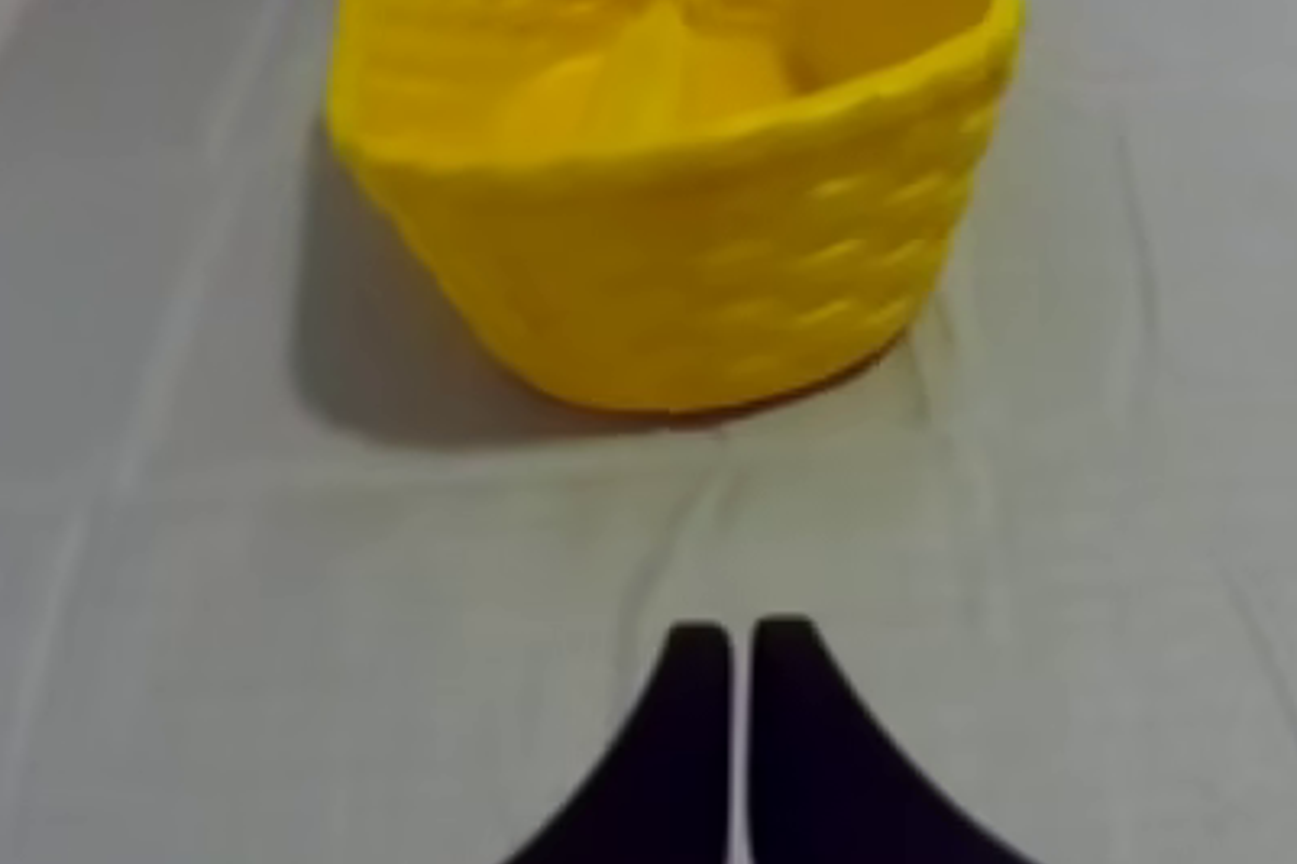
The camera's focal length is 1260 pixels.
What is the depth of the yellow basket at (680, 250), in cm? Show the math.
Physical size ≈ 17.9 cm
Edge pixels: (328, 114), (994, 114)
Apparent size = 994 − 328 = 666 px
Depth = focal length × physical size / apparent size = 1260 × 17.9 / 666 = 33.9 cm
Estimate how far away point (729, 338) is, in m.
0.347
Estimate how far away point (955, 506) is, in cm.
35.7
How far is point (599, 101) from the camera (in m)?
0.481
